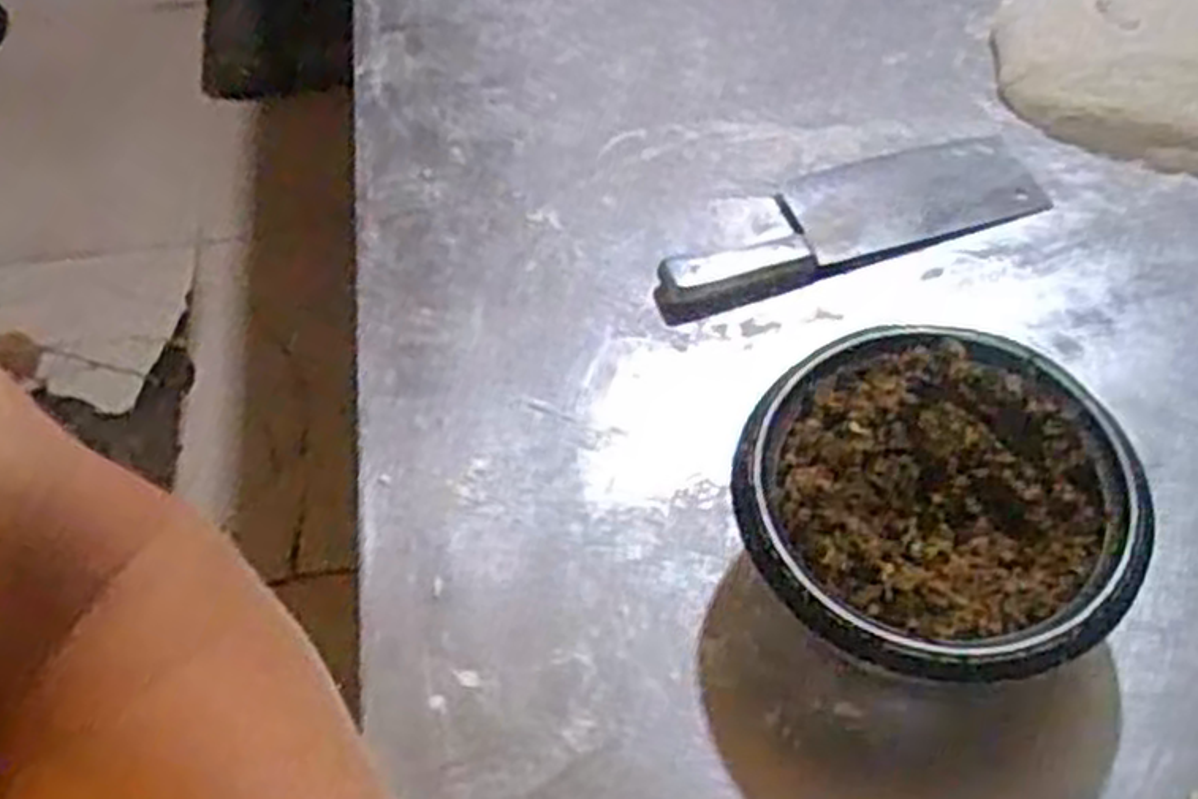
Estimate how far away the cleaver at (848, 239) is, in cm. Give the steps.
Opposite edges: (653, 289), (1028, 169)
True size ~ 26.1 cm
Size in the image = sqrt((1028 - 653)**2 + (289 - 169)**2) = 394 px
Focal length ~ 1180 px
Depth = focal length * true size / size in the image = 1180 * 26.1 / 394 = 78.2 cm
